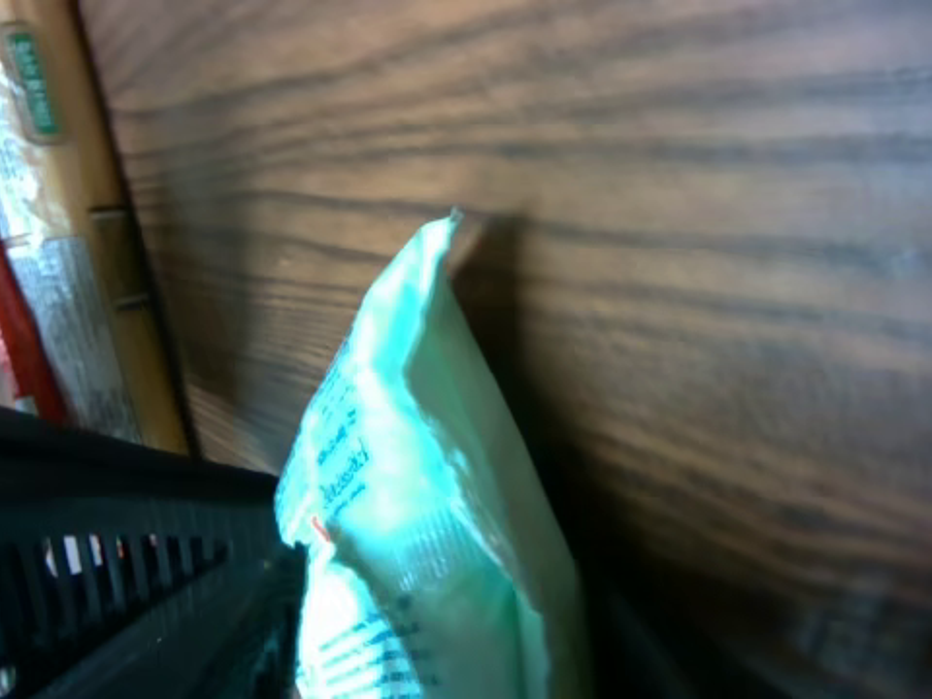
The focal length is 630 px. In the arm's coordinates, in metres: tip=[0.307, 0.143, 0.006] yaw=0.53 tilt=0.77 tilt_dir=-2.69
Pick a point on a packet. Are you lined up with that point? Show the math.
Packet: at (443, 612)
Going straight down, the gripper lands at: (443, 578)
Offset right in the image ~ 0.010 m
Offset up in the image ~ 0.008 m (as if seen from straight overhead; perspective puts the point's pixel below the landing spot)
Image right, in the arm's axes = (cos(yaw), sin(yaw)) = (cos(0.53), sin(0.53)) = (0.863, 0.506)
Image up, in the arm's axes = (-sin(yaw), cos(yaw)) = (-0.506, 0.863)
Move = offset right * image right + offset up * image up = 0.010 * (0.863, 0.506) + 0.008 * (-0.506, 0.863) = (0.005, 0.012) m
Goal = tip + move = (0.307, 0.143) + (0.005, 0.012) = (0.312, 0.155) m
Distance to move = sqrt(0.005**2 + 0.012**2) = 0.013 m
Lined up (within 0.02 m)? 0.013 < 0.02, so yes
